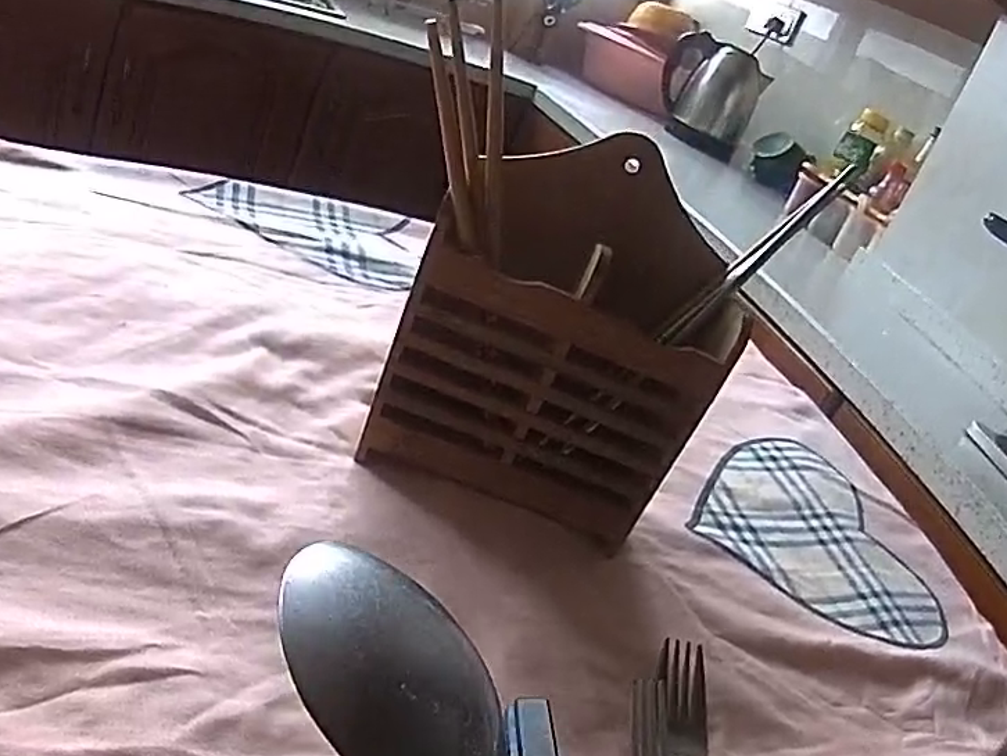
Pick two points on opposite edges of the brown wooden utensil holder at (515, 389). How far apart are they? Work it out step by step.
Physical span ≈ 14.2 cm
Edge pixels: (398, 326), (693, 431)
Span in pixels = sqrt((693 - 398)^2 + (431 - 326)^2) = 313 px
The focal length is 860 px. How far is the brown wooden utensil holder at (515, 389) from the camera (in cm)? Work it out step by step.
Depth = focal length * physical span / span in pixels = 860 * 14.2 / 313 = 39.0 cm
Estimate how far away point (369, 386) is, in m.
0.461
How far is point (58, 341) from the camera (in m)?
0.382
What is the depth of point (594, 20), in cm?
172.0
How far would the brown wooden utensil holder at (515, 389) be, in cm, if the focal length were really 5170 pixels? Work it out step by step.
Depth = focal length * physical span / span in pixels = 5170 * 14.2 / 313 = 234.5 cm
